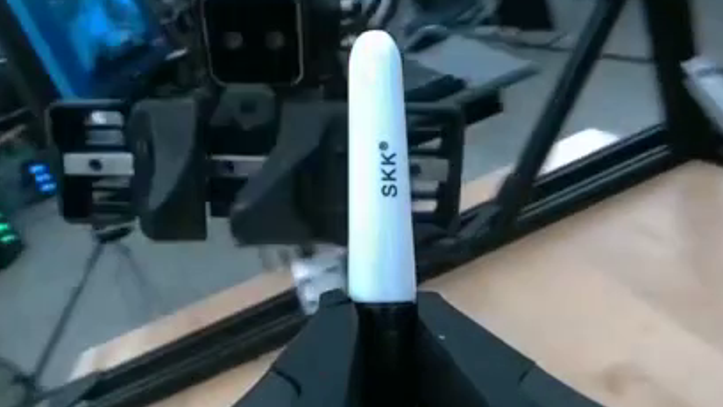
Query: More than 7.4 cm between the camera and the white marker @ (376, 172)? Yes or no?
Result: Yes
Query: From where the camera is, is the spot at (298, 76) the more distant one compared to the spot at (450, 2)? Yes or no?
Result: No
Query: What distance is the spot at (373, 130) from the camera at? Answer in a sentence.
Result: The distance from the camera to the spot at (373, 130) is 10.7 cm.
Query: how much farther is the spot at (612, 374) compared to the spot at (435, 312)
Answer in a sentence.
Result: Compared with the spot at (435, 312), the spot at (612, 374) is farther from the lens by 30.7 cm.
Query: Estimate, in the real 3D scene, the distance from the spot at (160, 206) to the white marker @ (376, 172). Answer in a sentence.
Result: A string stretched from the spot at (160, 206) to the white marker @ (376, 172) would measure 11.9 cm.
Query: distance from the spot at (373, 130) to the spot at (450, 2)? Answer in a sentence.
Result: The 3D distance between the spot at (373, 130) and the spot at (450, 2) comes to 380.0 cm.
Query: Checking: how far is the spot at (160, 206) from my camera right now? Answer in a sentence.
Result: Looking through the camera, the spot at (160, 206) is about 19.7 cm away.
